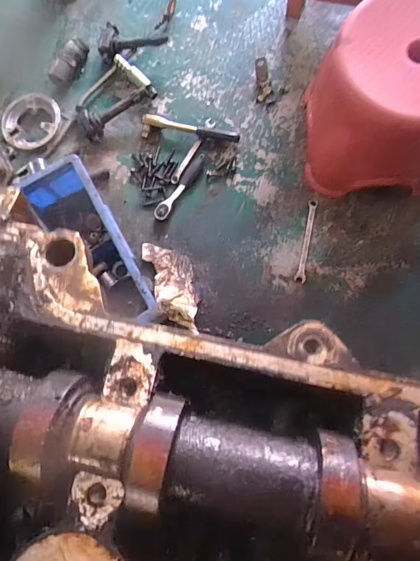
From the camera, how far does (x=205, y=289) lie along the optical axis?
0.649 meters

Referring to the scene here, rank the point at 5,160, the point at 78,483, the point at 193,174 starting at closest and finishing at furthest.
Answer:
the point at 78,483
the point at 5,160
the point at 193,174

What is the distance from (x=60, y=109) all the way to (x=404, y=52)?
1.981ft

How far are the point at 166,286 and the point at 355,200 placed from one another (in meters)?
0.363

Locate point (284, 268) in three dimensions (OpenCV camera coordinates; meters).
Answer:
(0.132, -0.021, 0.638)

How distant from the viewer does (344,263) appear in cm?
63.4

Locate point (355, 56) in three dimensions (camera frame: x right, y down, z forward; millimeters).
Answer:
(196, -302, 487)

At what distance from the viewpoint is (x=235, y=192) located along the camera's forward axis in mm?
671

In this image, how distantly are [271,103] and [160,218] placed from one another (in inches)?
12.03

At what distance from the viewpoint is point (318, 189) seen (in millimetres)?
636

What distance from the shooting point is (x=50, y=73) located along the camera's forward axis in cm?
74.9

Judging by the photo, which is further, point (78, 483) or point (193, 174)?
point (193, 174)

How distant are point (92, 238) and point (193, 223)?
7.49 inches

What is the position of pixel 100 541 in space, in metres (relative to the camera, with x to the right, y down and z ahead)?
(-0.033, 0.079, 0.110)

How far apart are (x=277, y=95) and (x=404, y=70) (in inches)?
10.18

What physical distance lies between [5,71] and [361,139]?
0.729 metres

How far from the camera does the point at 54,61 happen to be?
754mm

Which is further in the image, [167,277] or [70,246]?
[167,277]

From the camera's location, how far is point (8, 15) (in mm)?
787

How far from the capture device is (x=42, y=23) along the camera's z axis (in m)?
0.775

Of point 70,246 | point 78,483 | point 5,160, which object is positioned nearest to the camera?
point 78,483

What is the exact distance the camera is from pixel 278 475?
101 mm

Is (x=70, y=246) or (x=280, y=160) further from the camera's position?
(x=280, y=160)
